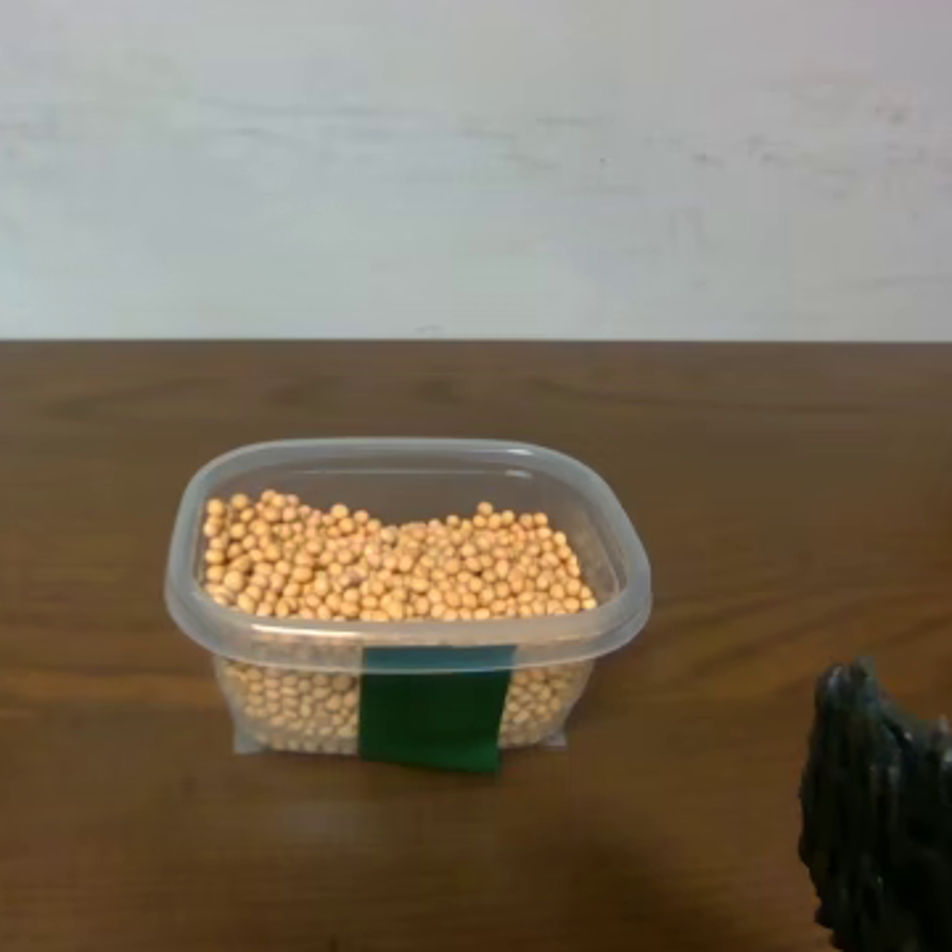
How far are you from the green label at column 429, row 712? Measure from the fingertips.
About 0.18 m.

